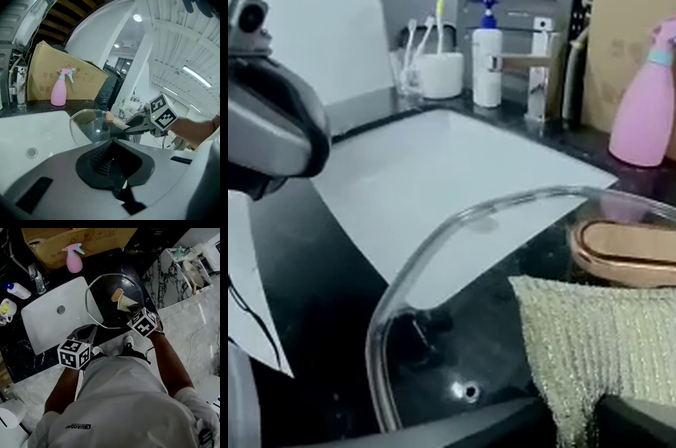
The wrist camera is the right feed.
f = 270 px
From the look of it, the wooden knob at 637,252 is 10.7 cm from the camera.
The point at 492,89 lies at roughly 53.6 cm from the camera.
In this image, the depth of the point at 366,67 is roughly 203.9 cm.
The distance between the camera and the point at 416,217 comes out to 29.8 cm.
